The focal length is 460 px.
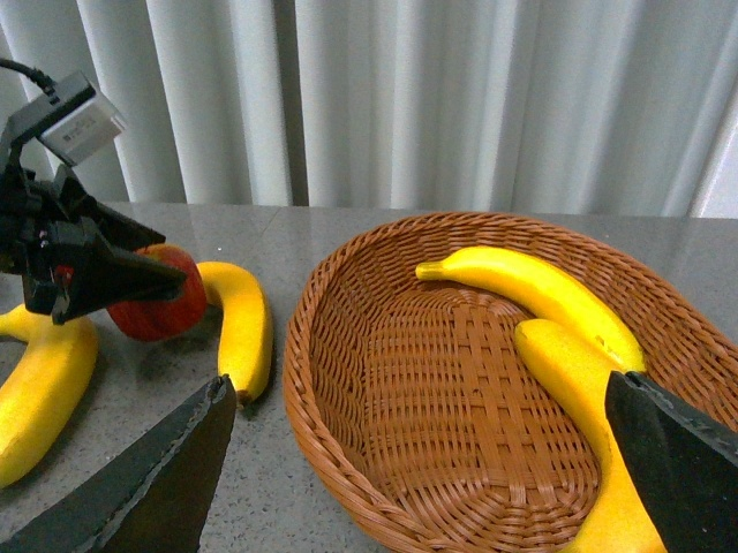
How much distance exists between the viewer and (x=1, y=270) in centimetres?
25.5

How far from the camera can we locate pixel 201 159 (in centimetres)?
62.2

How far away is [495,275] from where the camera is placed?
0.384 m

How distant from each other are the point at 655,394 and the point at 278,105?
0.567 metres

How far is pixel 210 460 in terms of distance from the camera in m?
0.087

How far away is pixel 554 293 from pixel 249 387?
231 mm

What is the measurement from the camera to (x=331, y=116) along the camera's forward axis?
58.5cm

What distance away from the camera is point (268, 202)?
643mm

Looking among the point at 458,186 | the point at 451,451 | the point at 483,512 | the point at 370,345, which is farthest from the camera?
the point at 458,186

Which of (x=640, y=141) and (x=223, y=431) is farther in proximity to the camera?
(x=640, y=141)

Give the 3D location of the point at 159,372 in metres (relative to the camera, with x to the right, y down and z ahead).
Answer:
(-0.154, 0.066, 0.334)

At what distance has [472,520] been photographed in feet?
0.747

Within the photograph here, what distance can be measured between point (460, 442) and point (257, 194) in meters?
0.488

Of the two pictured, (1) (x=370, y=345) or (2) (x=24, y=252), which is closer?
(2) (x=24, y=252)

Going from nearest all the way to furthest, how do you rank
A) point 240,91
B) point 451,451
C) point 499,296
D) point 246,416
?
point 451,451 → point 246,416 → point 499,296 → point 240,91

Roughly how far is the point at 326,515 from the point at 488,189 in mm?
494

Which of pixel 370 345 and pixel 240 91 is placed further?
pixel 240 91

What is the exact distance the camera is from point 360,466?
24.5 centimetres

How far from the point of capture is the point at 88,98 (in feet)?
0.792

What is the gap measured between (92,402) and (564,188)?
23.72 inches

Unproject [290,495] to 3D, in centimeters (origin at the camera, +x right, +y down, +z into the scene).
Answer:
(-4.4, 11.8, 25.2)

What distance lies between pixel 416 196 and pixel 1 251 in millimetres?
486

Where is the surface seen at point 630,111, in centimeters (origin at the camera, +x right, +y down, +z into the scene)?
(33.0, -21.7, 57.6)
